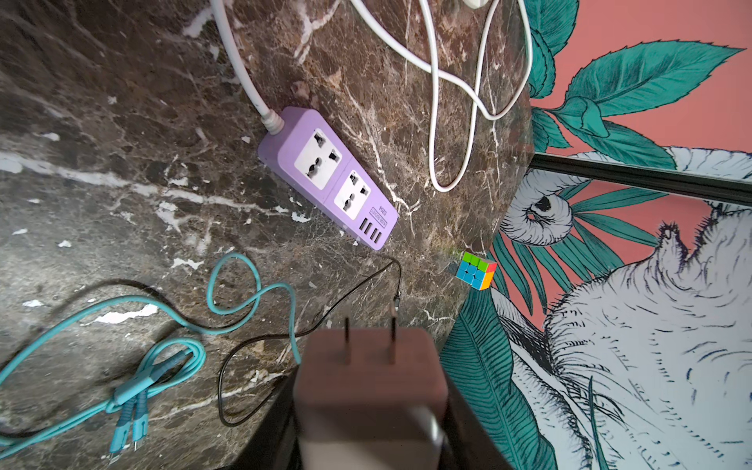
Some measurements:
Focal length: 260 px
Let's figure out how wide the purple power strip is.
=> 2.0 in
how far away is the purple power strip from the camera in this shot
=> 7.8 in from the camera.
